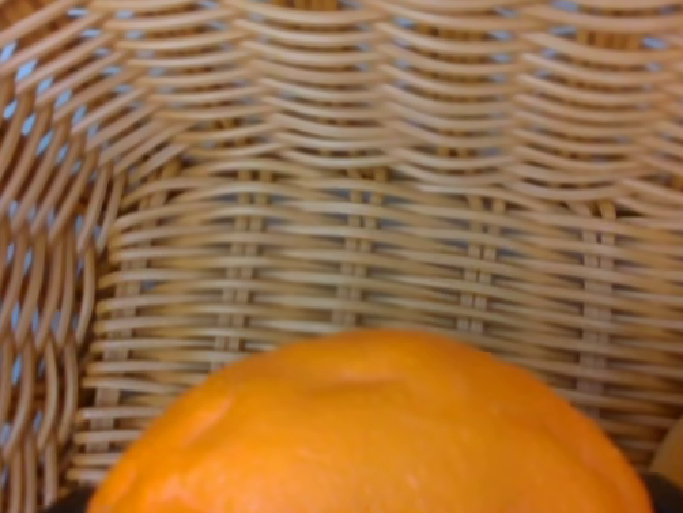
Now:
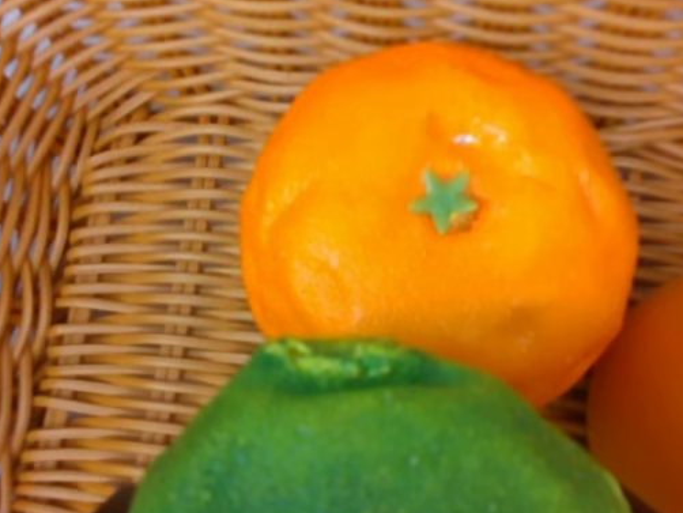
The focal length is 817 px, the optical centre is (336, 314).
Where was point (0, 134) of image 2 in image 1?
[18, 200]
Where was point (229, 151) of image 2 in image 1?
[272, 213]
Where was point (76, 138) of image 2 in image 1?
[102, 195]
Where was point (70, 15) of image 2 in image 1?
[95, 63]
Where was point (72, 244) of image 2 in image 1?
[99, 316]
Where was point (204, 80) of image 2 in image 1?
[246, 133]
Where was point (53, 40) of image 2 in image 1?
[75, 90]
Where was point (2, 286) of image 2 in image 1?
[23, 370]
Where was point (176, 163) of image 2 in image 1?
[213, 226]
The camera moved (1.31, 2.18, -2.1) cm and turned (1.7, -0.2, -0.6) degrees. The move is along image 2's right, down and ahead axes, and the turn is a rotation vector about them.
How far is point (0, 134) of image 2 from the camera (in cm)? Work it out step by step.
In image 1: (18, 200)
Lens distortion: small
With the camera's turn undone = (18, 200) rotated by (-1.7, 0.2, 0.6) degrees = (24, 221)
Shift in y = 221 − 134 = 87 px
Pixels from centre = 221 − 314 = -93 px
Depth = (focal length × move down − pixels from centre × move ahead) ÷ shift = (817 × 2.18 − (-93) × (-2.1)) ÷ 87 = (1781.06 − 195.3) ÷ 87 = 1585.76 ÷ 87 = 18.2 cm
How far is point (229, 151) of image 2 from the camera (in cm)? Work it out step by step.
In image 1: (272, 213)
Lens distortion: small
With the camera's turn undone = (272, 213) rotated by (-1.7, 0.2, 0.6) degrees = (276, 237)
Shift in y = 237 − 151 = 86 px
Pixels from centre = 237 − 314 = -77 px
Depth = (focal length × move down − pixels from centre × move ahead) ÷ shift = (817 × 2.18 − (-77) × (-2.1)) ÷ 86 = (1781.06 − 161.7) ÷ 86 = 1619.36 ÷ 86 = 18.8 cm
